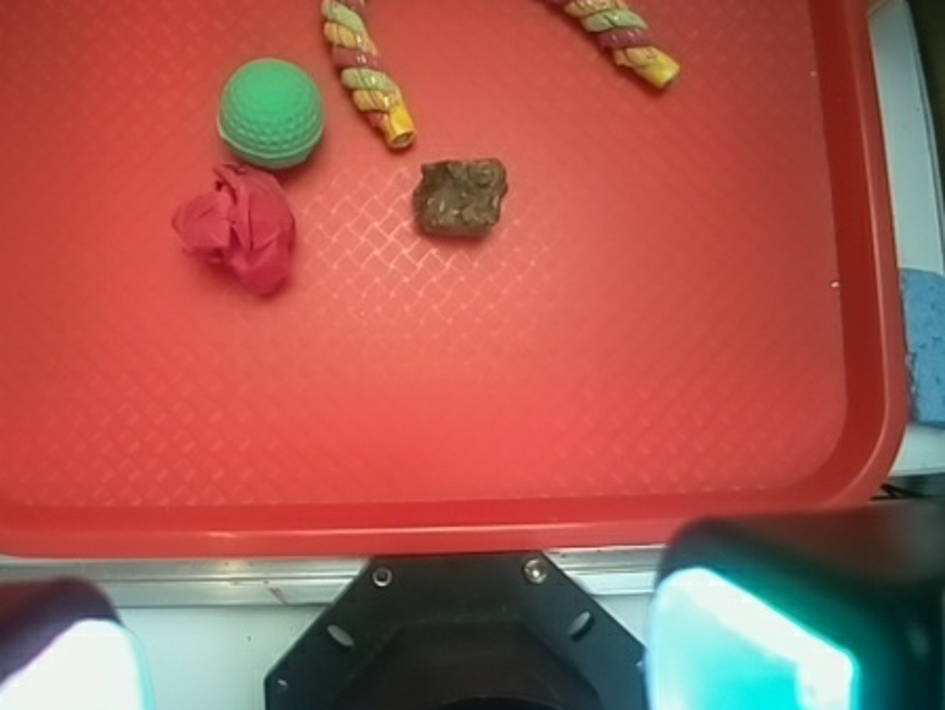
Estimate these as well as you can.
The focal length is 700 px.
### Suppose the planner mirrors the frame horizontally. Which side, right or left, holds the green ball?
right

### For an arm entering from the right edge of the camera's view, which of the green ball or the brown lumpy rock is first in line?
the brown lumpy rock

